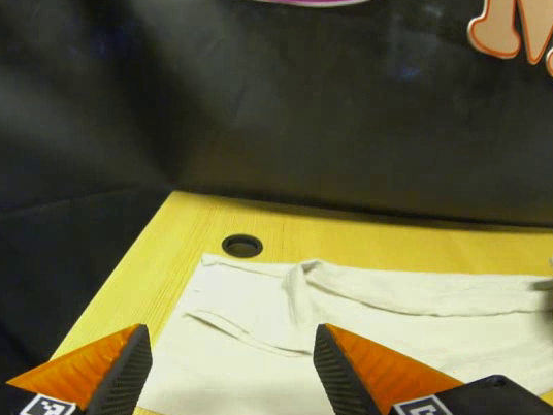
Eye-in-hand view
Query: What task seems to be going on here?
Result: Handling or folding a cloth
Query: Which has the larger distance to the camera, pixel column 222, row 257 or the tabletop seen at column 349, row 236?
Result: The tabletop seen at column 349, row 236.
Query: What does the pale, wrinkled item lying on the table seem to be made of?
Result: It seems to be made of soft fabric.
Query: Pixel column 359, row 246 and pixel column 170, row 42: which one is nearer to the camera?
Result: Pixel column 170, row 42.
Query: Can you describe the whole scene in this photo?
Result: A pale cloth lies wrinkled and partly folded on a yellowish table with a round dark-rimmed hole in its surface. Two gripper fingers with orange parts and black-and-white markers reach in from the bottom of the view. Behind the table hangs a dark, shiny backdrop.
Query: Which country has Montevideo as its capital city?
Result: Uruguay
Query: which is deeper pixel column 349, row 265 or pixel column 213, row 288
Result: Pixel column 349, row 265.
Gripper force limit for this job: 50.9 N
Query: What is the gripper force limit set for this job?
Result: 50.9 N
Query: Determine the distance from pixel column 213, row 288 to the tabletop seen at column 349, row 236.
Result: 8.6 inches.
